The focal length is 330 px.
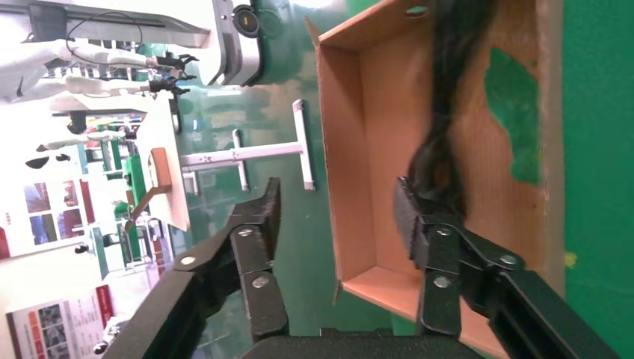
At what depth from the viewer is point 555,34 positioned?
19.1 centimetres

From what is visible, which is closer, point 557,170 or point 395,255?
point 557,170

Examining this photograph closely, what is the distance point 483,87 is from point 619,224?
0.115m

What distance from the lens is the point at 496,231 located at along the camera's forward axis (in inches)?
9.35

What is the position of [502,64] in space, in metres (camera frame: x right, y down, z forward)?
(0.122, -0.078, 0.213)

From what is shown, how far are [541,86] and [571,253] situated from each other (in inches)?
4.22

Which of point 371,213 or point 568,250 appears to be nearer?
point 568,250

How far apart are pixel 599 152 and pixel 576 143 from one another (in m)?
0.012

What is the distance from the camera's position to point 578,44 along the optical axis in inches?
7.28

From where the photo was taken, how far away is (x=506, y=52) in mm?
210

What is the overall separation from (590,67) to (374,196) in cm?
19.3

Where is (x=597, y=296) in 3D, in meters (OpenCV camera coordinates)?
(0.173, 0.070, 0.199)

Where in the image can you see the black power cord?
(445, 143)

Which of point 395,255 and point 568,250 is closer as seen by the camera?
point 568,250

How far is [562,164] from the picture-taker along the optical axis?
20.0 cm

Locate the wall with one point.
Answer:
[351, 157]

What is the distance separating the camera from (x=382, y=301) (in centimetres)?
27.4

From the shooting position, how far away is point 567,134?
0.645 ft

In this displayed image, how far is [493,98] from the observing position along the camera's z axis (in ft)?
0.725
